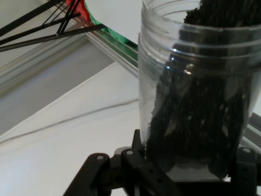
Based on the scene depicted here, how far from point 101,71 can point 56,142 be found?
317 millimetres

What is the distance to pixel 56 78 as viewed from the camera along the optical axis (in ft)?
3.28

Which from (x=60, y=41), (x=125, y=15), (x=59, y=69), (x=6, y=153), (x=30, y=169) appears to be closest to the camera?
(x=125, y=15)

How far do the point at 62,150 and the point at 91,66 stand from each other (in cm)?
37.7

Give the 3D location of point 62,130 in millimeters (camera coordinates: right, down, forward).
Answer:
(-217, 102, 784)

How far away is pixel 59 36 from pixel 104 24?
0.16 meters

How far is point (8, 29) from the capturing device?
30.36 inches

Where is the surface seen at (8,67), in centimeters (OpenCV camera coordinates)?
(-52.9, -13.0, 107.3)

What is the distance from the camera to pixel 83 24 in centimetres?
109.5

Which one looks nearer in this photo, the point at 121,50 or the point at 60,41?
the point at 121,50

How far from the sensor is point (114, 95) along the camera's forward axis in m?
0.82

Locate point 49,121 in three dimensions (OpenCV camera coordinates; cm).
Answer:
(-27.1, 8.1, 82.7)

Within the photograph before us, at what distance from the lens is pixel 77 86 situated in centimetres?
91.3

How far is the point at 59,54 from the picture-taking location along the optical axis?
1105 millimetres

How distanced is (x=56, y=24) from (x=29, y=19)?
0.28 m

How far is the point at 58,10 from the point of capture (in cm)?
121.3

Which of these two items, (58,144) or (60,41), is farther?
(60,41)

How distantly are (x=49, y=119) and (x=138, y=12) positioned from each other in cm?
50.5

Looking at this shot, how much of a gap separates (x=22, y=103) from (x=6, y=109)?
7.0 centimetres

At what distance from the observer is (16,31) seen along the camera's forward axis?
1147 mm

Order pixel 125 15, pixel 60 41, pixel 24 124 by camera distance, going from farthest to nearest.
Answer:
pixel 60 41 → pixel 24 124 → pixel 125 15

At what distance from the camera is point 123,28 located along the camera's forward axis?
62.8 cm

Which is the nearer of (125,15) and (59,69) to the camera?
(125,15)
